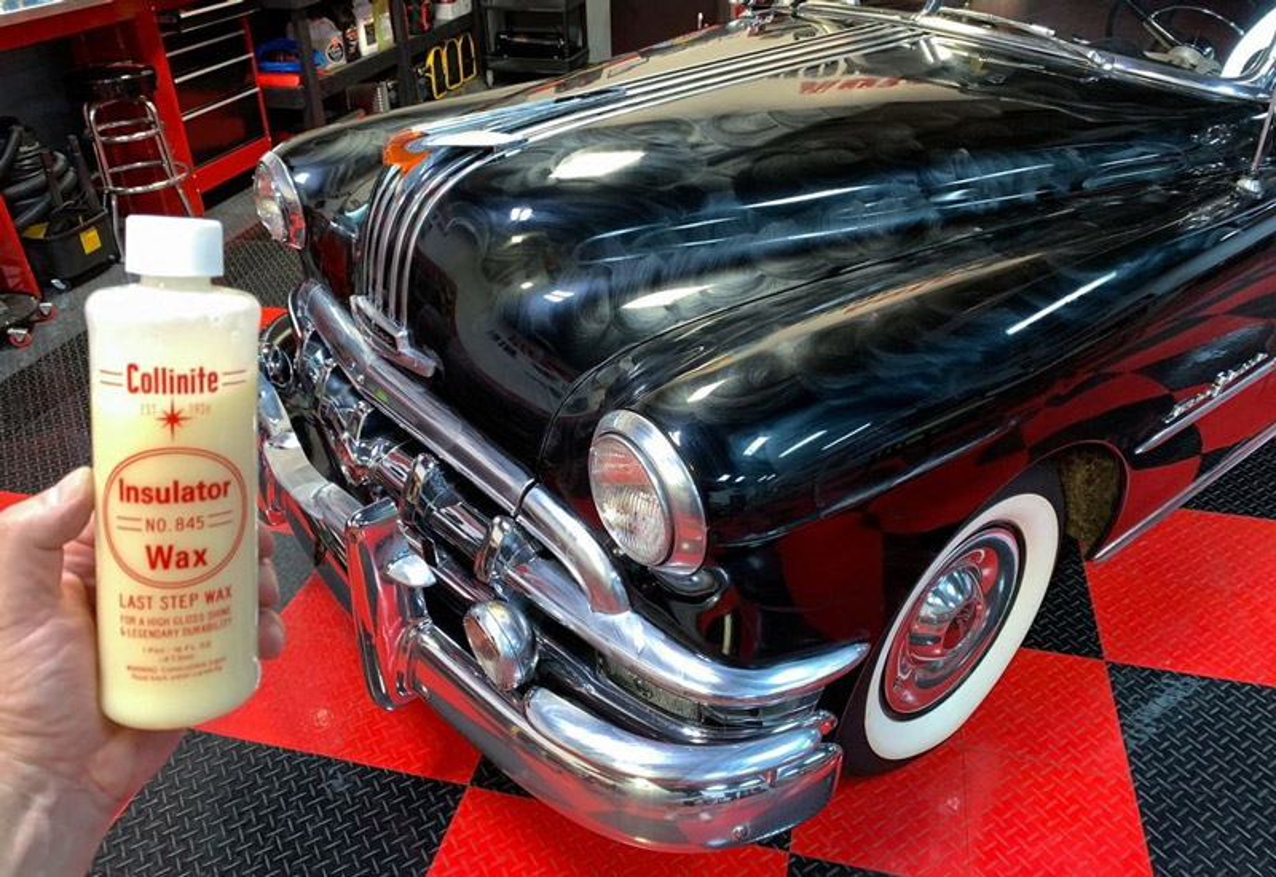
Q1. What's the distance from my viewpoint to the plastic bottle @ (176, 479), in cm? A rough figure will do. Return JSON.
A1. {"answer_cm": 46}

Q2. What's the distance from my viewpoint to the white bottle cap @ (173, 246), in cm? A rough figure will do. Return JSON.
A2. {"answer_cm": 44}

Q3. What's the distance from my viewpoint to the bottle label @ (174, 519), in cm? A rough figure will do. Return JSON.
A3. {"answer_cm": 46}

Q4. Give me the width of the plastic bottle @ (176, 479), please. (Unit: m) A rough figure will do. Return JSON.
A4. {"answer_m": 0.06}

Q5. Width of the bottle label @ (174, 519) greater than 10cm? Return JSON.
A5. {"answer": false}

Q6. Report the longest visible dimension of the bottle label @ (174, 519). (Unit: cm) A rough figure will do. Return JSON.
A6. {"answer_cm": 11}

